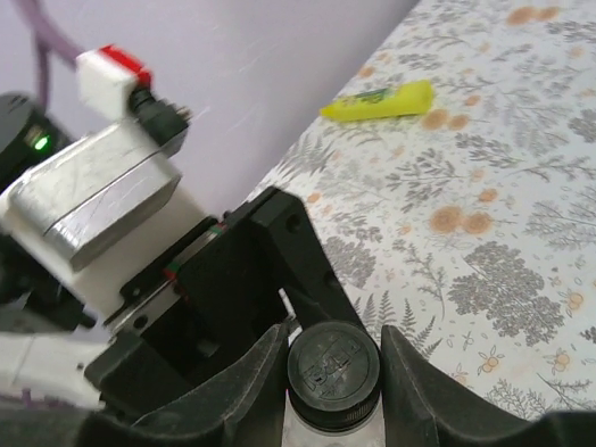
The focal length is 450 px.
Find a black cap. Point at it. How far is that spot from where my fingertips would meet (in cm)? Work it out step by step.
Where the fingertips would meet: pixel (336, 335), depth ≈ 14.9 cm
Black cap: pixel (333, 363), depth ≈ 13.1 cm
Ahead = object depth − fingertip depth = 13.1 − 14.9 = -1.8 cm
Right of the fingertips ≈ -0.1 cm
Down from the fingertips ≈ 0.6 cm
Total distance = √(ahead² + right² + down²) = √((-1.8)² + (-0.1)² + 0.6²) = 1.9 cm
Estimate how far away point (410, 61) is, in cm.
73.1
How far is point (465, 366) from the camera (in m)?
0.435
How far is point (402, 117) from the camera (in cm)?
67.2
